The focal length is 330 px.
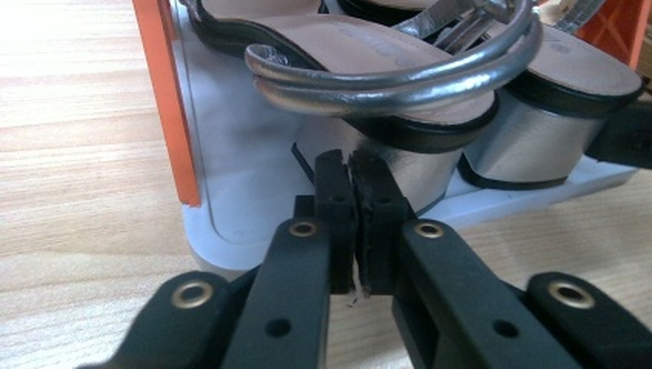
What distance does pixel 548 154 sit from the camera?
13.3 cm

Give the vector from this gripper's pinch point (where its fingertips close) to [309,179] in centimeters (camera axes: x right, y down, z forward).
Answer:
(-1.1, 0.2, 3.2)

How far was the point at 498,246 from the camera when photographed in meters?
0.144

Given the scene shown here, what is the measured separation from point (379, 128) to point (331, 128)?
0.025 m

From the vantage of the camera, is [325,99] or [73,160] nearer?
[325,99]

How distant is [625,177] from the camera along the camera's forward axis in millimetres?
174

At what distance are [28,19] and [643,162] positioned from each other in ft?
1.022

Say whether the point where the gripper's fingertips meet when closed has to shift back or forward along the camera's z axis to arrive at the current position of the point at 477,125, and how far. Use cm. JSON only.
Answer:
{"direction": "back", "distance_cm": 2.3}

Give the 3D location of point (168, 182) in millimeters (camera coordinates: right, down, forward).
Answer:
(-66, -1, 140)

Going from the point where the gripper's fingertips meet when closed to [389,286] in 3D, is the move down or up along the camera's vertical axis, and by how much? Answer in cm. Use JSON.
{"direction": "down", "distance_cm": 3.0}

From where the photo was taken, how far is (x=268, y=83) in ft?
0.266

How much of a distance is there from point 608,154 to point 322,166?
0.401 ft

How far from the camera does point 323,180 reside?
0.293 feet

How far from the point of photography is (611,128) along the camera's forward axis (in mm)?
129

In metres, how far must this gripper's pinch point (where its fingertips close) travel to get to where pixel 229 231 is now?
0.046

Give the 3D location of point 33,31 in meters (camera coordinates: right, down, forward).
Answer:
(-0.162, -0.085, 0.183)

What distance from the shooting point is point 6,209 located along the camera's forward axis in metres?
0.123

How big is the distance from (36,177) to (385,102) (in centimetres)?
14.4

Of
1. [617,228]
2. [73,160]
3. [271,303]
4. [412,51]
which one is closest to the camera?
[271,303]

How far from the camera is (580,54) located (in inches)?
4.90

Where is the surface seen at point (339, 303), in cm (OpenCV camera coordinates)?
(0.5, 4.3, 12.1)

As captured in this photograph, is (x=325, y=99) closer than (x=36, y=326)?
Yes

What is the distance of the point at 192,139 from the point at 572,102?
144 mm

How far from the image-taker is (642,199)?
17.5cm

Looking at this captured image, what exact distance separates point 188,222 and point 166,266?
1.8cm

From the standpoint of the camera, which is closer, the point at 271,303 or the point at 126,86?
the point at 271,303

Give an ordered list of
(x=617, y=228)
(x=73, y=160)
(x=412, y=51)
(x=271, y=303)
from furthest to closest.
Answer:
(x=617, y=228) > (x=73, y=160) > (x=412, y=51) > (x=271, y=303)
